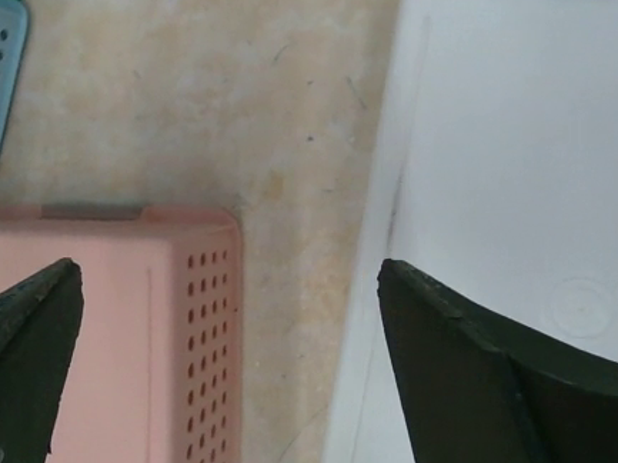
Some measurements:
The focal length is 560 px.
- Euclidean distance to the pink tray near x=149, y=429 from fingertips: 0.177 metres
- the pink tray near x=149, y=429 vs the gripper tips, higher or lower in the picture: lower
